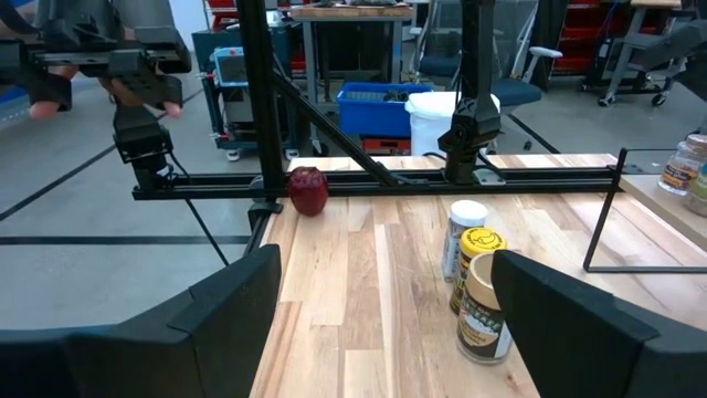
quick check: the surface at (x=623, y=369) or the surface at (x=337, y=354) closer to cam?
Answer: Going with the surface at (x=623, y=369).
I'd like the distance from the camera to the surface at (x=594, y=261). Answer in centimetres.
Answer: Roughly 53cm from the viewpoint.
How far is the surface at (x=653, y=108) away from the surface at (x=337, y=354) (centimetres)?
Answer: Roughly 454cm.
